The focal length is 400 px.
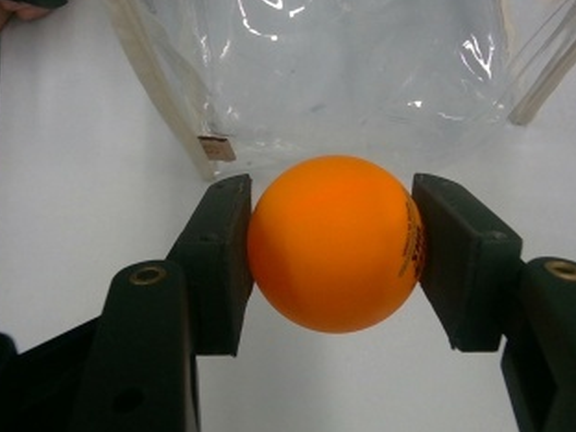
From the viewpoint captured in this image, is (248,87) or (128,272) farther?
(248,87)

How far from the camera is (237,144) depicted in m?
0.294

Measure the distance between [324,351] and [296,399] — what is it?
34 millimetres

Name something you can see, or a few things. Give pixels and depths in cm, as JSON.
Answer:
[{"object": "smooth orange ping-pong ball", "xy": [333, 244], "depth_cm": 8.7}]

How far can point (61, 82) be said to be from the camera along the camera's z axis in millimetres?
323

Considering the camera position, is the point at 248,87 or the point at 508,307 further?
the point at 248,87

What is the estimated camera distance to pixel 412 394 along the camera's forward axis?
245 millimetres

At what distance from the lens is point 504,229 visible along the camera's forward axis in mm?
76

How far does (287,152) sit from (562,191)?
0.188 meters

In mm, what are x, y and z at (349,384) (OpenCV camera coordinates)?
(39, 106, 250)

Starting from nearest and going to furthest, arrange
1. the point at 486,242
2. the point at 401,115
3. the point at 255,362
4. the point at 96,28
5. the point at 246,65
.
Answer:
the point at 486,242 → the point at 255,362 → the point at 401,115 → the point at 246,65 → the point at 96,28

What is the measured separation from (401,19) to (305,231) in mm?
272

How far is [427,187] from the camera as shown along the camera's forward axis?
0.323ft

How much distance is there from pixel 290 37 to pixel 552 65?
0.179 meters

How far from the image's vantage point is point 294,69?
30.0cm

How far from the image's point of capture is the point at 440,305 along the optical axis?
8.9cm

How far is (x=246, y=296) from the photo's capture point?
0.094m

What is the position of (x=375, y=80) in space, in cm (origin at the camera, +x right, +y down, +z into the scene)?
(6.4, -9.9, 29.1)
